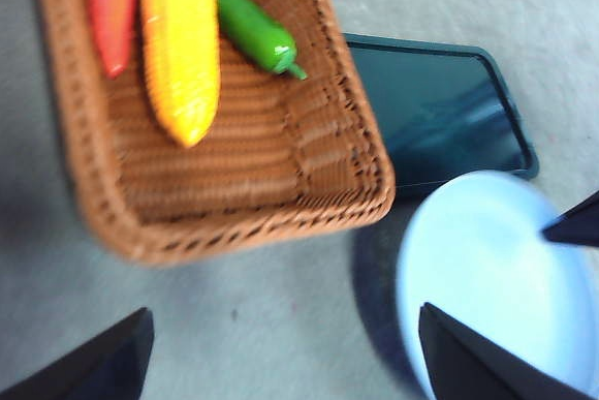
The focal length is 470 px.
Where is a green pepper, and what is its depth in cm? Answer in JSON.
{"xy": [251, 27], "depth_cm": 34.3}
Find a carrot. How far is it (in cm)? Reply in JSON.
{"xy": [113, 9], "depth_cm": 29.6}
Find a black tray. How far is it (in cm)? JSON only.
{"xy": [435, 112], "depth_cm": 47.1}
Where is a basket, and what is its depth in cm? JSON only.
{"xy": [109, 210], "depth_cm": 22.3}
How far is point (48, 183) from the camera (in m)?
0.278
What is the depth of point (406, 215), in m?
0.403
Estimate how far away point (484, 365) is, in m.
0.088
